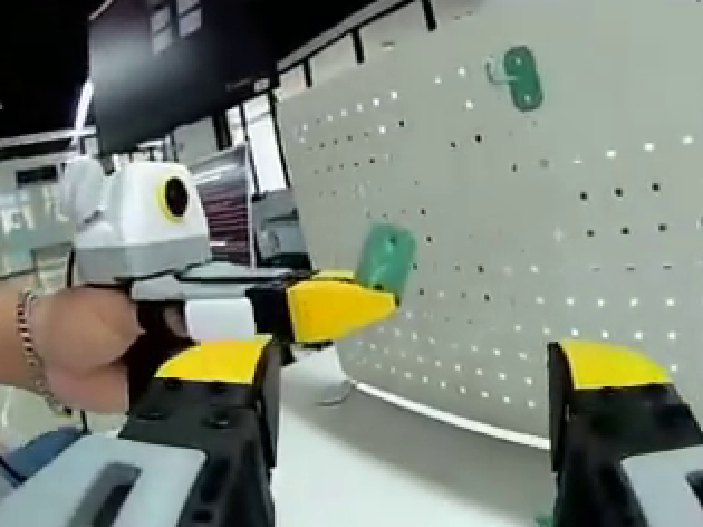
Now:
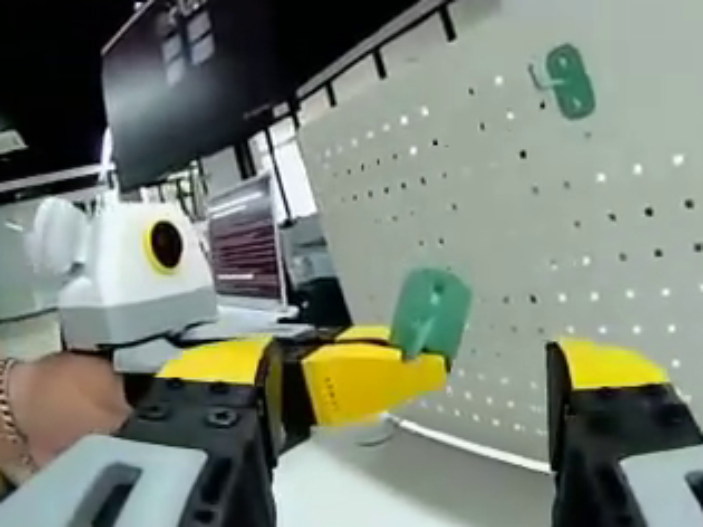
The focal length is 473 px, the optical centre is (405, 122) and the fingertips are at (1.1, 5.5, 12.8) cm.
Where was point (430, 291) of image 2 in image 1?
[385, 242]
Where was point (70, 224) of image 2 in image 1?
[97, 174]
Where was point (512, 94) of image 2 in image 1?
[472, 86]
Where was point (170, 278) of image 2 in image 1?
[178, 225]
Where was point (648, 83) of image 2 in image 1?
[597, 84]
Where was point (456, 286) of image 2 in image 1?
[406, 238]
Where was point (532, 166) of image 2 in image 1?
[487, 150]
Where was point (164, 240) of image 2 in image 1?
[174, 193]
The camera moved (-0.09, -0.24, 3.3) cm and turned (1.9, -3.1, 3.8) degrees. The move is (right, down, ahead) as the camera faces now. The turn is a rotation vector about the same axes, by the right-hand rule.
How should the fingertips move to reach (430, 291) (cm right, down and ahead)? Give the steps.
In image 1: (385, 242)
Lens distortion: too large to triangulate
Estimated depth ~ 16.1 cm
Right of the camera ~ 0.9 cm
Down from the camera ~ 6.0 cm
Offset = (right, down, depth) - fingertips = (0.9, 6.0, 16.1) - (1.1, 5.5, 12.8) = (-0.2, 0.5, 3.3) cm
Between the fingers? no
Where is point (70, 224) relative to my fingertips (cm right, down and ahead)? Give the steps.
In image 1: (97, 174)
Lens distortion: too large to triangulate
Estimated depth ~ 17.5 cm
Right of the camera ~ -15.5 cm
Down from the camera ~ 4.7 cm
Offset = (right, down, depth) - fingertips = (-15.5, 4.7, 17.5) - (1.1, 5.5, 12.8) = (-16.6, -0.8, 4.7) cm
Between the fingers? no
